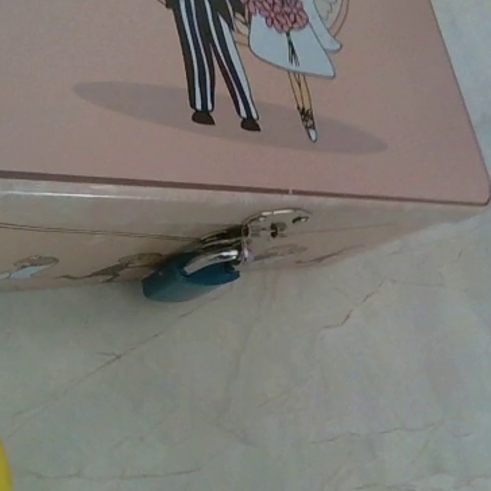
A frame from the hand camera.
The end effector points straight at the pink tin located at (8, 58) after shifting 1.9 in left and 2.5 in up.
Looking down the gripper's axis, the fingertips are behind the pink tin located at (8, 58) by 1.4 in.
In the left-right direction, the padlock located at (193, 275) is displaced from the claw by 0.9 in left.
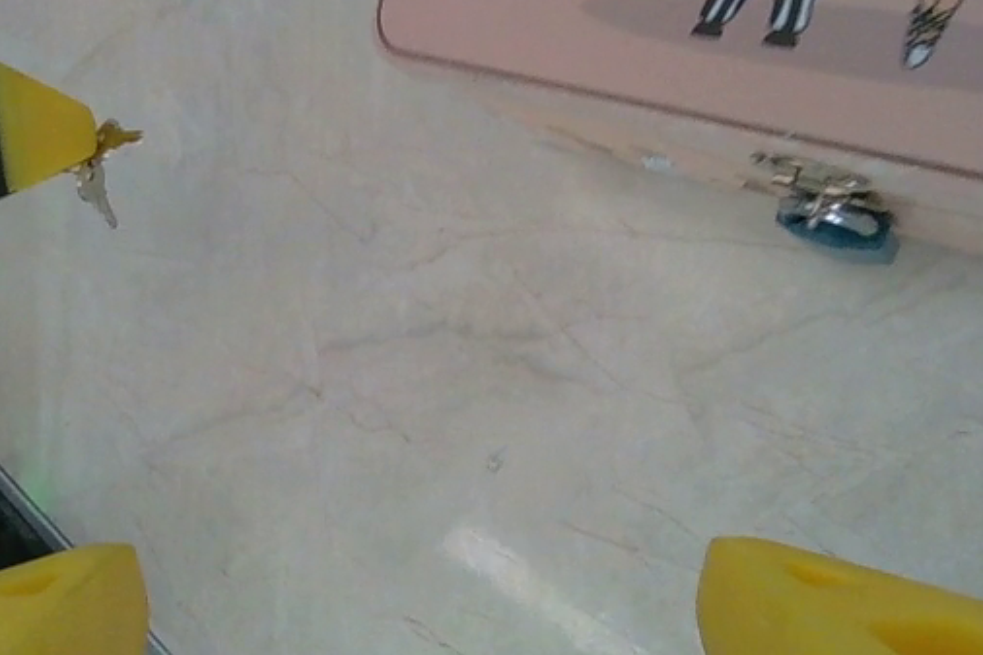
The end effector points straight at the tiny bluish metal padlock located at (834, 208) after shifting 3.7 in right and 0.6 in up.
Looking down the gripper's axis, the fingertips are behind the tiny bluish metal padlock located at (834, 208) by 3.6 in.
